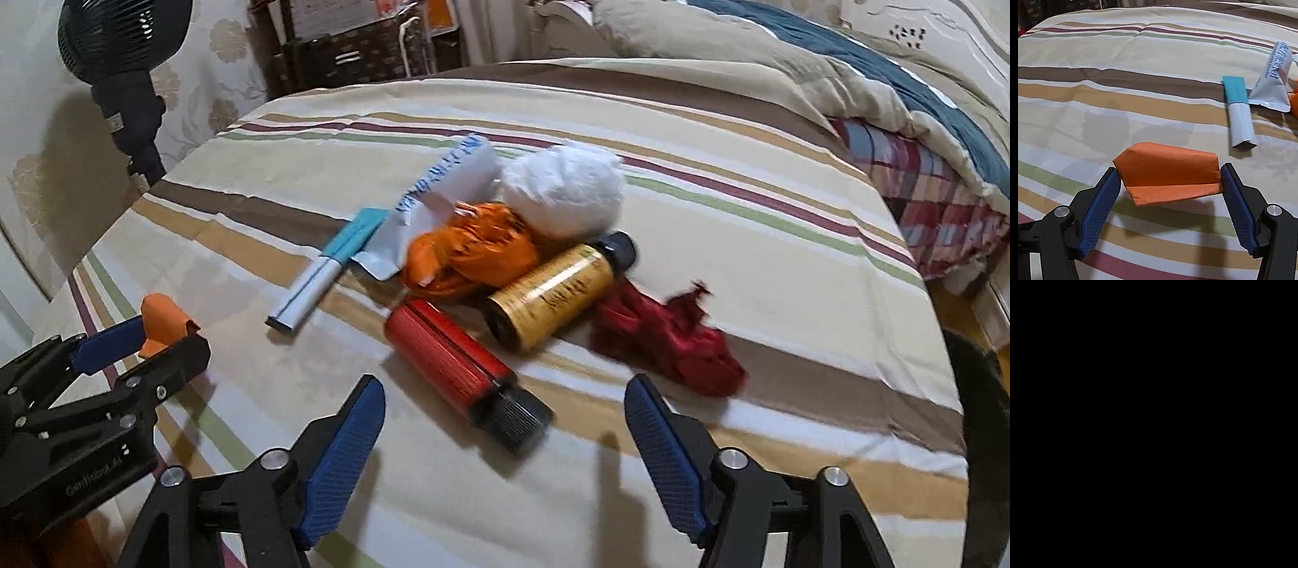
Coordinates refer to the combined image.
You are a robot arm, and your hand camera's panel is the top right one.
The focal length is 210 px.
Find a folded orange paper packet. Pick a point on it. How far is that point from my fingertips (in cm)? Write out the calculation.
Where the fingertips would meet: pixel (1167, 172), depth ≈ 13.1 cm
Folded orange paper packet: pixel (1167, 179), depth ≈ 11.1 cm
Ahead = object depth - fingertip depth = 11.1 - 13.1 = -2.0 cm
Right of the fingertips ≈ 0.0 cm
Down from the fingertips ≈ -0.1 cm
Total distance = sqrt(ahead^2 + right^2 + down^2) = sqrt((-2.0)^2 + 0.0^2 + (-0.1)^2) = 2.0 cm
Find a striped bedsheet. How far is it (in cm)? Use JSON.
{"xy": [1064, 80], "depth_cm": 22.6}
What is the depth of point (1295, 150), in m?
0.16
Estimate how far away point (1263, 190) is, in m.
0.13
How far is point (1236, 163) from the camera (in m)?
0.15
